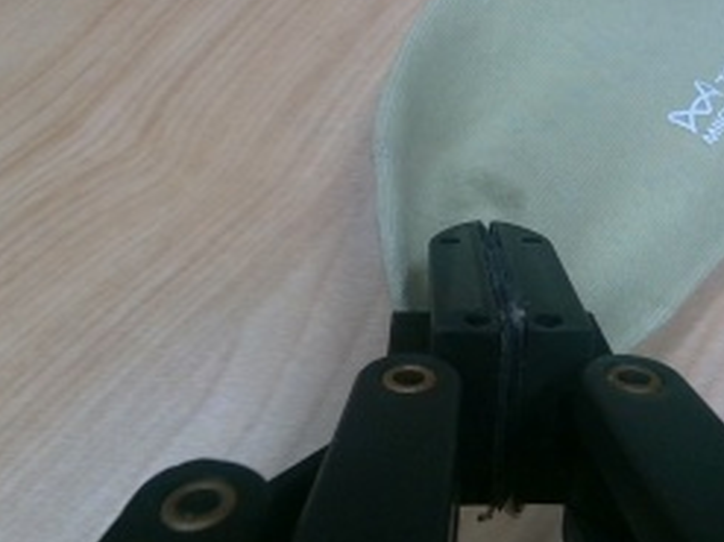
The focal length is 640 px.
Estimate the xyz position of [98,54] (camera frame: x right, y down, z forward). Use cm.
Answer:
(-6.1, -5.0, 15.3)

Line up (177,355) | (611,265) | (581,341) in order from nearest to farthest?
(581,341) < (611,265) < (177,355)

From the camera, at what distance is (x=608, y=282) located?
9.4cm

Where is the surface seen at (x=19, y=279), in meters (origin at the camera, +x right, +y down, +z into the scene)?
(-0.067, 0.002, 0.132)

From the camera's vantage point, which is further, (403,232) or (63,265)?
(63,265)

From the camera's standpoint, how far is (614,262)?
9.5 cm

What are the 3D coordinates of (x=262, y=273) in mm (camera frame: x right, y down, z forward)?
(-18, 1, 123)

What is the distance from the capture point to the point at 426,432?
63 millimetres

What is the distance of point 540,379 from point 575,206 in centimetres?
3.7

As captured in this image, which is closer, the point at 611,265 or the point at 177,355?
the point at 611,265

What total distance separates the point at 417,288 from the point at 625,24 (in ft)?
0.213

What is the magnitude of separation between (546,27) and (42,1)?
0.124 m

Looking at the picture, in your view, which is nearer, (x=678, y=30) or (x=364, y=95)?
(x=678, y=30)

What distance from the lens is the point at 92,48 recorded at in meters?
0.153

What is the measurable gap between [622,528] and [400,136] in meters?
0.071

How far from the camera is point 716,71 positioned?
106 mm

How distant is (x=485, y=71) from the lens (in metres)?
0.116

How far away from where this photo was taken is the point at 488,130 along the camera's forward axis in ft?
0.361

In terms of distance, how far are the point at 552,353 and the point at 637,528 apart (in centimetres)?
2.3

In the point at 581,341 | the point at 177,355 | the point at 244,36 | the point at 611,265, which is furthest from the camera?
the point at 244,36

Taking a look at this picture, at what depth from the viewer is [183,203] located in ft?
0.433

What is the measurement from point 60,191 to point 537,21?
10.3 cm

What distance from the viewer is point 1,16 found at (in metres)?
0.163
